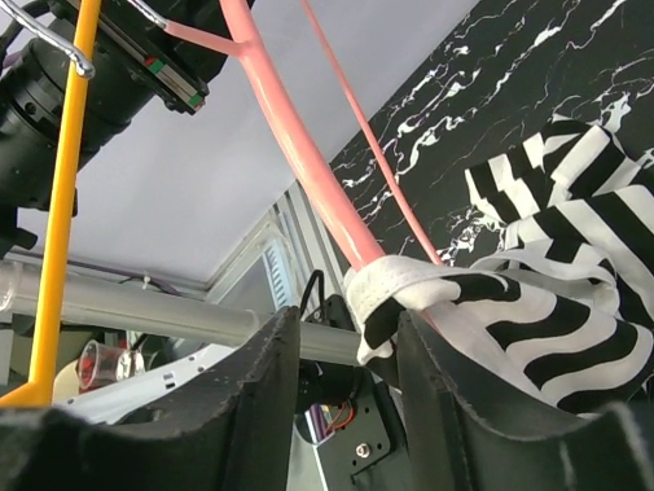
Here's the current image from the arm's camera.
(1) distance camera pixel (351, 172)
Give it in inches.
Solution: 26.4 in.
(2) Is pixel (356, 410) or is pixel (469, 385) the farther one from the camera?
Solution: Pixel (356, 410).
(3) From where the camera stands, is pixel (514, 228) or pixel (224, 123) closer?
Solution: Pixel (514, 228).
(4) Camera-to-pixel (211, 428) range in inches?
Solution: 2.6 in.
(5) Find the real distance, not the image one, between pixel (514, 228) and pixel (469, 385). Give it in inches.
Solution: 15.1 in.
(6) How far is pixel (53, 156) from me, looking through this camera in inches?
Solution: 10.8 in.
